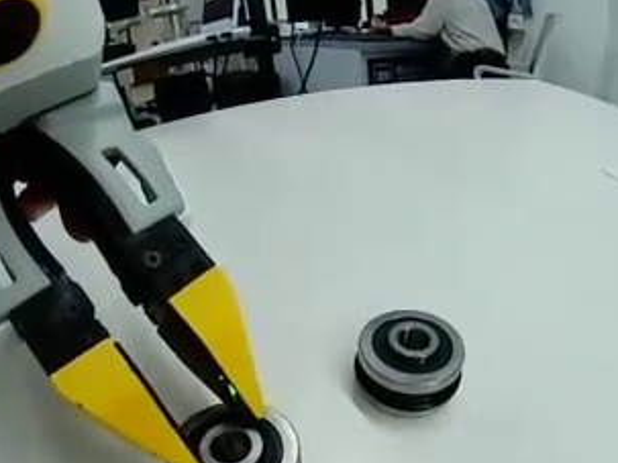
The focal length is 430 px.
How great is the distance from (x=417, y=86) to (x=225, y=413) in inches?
28.32

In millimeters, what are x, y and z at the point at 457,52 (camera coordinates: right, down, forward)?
(722, -851, 1826)

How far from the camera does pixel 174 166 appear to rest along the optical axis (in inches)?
16.22

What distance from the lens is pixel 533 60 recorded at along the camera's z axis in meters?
1.861

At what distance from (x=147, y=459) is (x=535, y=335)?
17.7 centimetres

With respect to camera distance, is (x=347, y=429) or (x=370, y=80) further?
(x=370, y=80)

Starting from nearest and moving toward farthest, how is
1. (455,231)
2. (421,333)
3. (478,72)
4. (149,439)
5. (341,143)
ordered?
(149,439)
(421,333)
(455,231)
(341,143)
(478,72)

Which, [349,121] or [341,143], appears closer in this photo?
[341,143]

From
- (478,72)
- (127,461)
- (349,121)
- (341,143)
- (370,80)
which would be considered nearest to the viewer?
(127,461)

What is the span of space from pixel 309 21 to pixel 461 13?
0.990 m

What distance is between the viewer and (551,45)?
172.8cm

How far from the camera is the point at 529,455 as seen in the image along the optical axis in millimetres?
125

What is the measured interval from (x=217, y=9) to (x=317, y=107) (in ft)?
1.116

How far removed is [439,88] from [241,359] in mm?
719

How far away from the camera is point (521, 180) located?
352mm

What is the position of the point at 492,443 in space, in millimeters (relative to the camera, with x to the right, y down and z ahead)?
(70, 71, 132)

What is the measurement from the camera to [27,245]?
10.6cm

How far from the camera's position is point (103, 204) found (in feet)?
0.402

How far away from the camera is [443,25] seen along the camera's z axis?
71.49 inches

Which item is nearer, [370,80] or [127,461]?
[127,461]

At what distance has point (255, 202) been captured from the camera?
31.7cm

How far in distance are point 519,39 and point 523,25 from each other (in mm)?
90

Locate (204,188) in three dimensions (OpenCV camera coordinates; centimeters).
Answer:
(-8.5, -3.7, 35.0)
